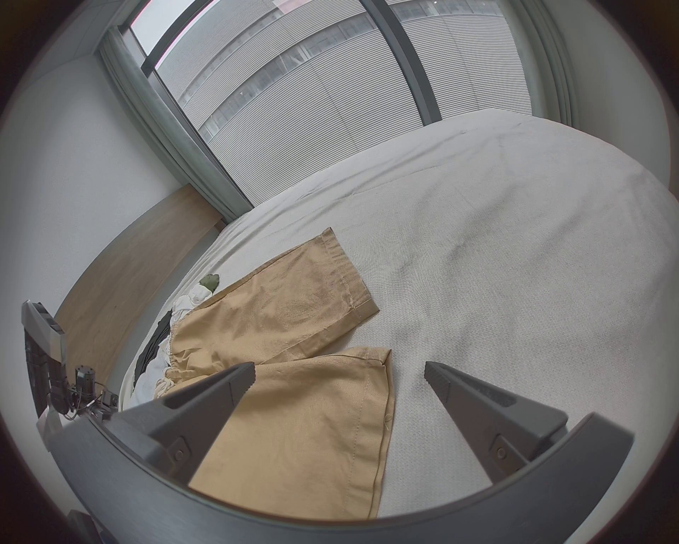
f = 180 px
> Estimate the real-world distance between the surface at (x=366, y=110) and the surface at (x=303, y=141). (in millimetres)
424
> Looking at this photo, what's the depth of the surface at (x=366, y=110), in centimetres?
84.2
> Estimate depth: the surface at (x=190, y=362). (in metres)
0.260
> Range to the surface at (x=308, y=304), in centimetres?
23.7
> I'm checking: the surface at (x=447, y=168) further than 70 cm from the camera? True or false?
false
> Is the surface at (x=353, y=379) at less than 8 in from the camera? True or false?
true
